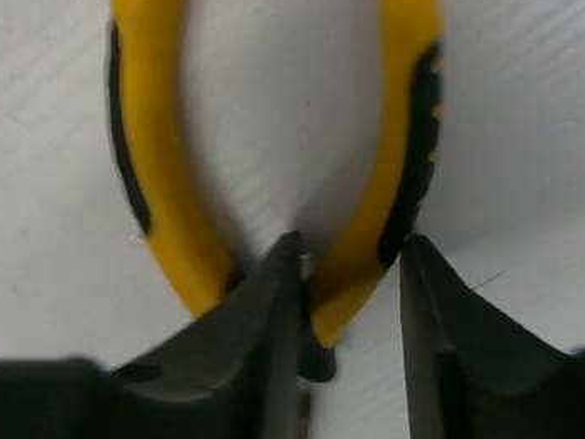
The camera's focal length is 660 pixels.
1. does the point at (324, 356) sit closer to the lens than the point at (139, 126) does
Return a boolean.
false
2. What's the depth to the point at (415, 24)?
4.7 inches
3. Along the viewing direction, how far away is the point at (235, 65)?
5.2 inches
